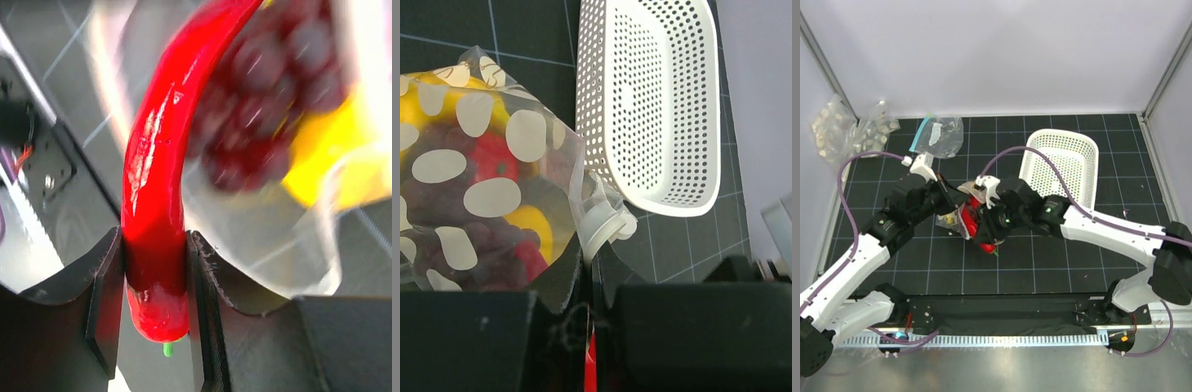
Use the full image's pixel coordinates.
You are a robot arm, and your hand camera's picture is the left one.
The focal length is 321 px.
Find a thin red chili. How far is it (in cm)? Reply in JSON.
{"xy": [158, 180], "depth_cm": 11.8}
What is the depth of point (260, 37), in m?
0.128
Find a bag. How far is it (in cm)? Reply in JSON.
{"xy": [267, 237], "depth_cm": 27.4}
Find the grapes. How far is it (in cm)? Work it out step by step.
Pixel: (267, 82)
Edges: (206, 174), (331, 16)
Size in the image = √((331 - 206)² + (174 - 16)²) = 201 px
Physical size ≈ 8.4 cm
Depth = focal length × physical size / size in the image = 321 × 8.4 / 201 = 13.4 cm
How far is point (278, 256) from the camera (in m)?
0.271
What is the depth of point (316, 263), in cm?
25.7
